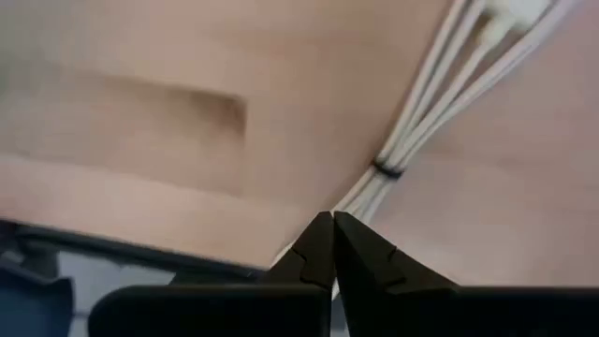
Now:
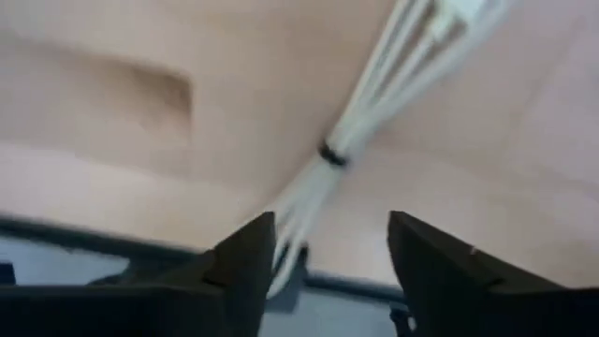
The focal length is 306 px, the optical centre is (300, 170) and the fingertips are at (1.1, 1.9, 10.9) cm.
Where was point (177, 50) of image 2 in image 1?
[232, 75]
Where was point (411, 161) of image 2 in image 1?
[464, 168]
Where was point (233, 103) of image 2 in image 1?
[284, 121]
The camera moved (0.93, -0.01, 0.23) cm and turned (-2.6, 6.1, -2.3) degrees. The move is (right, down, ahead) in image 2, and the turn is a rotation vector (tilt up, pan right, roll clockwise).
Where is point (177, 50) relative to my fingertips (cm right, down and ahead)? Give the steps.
Match in image 1: (232, 75)
Lens distortion: small
Corrected for the turn = (232, 75) rotated by (2.6, -6.1, 2.3) degrees = (200, 53)
Parallax in x = 200 - 177 = 23 px
Pixels from centre = 200 - 300 = -100 px
Depth = (focal length * move right - pixels from centre * move ahead) / parallax = (306 * 0.93 - (-100) * 0.23) / 23 = (284.58 - (-23)) / 23 = 307.58 / 23 = 13.4 cm
Right of the camera = (x - centre x) * depth / focal length = (177 - 300) * 13.4 / 306 = -5.4 cm
Down from the camera = (y - centre y) * depth / focal length = (50 - 170) * 13.4 / 306 = -5.3 cm
Offset = (right, down, depth) - fingertips = (-5.4, -5.3, 13.4) - (1.1, 1.9, 10.9) = (-6.5, -7.2, 2.5) cm
Between the fingers? no
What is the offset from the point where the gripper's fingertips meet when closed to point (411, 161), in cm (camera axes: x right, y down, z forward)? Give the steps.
Match in image 1: (464, 168)
Lens distortion: small, but the parallax is too slight for a reliable depth
Estimated depth ~ 16.8 cm
Right of the camera = (x - centre x) * depth / focal length = (411 - 300) * 16.8 / 306 = 6.1 cm
Down from the camera = (y - centre y) * depth / focal length = (161 - 170) * 16.8 / 306 = -0.5 cm
Offset = (right, down, depth) - fingertips = (6.1, -0.5, 16.8) - (1.1, 1.9, 10.9) = (5.0, -2.4, 5.9) cm
Between the fingers? no
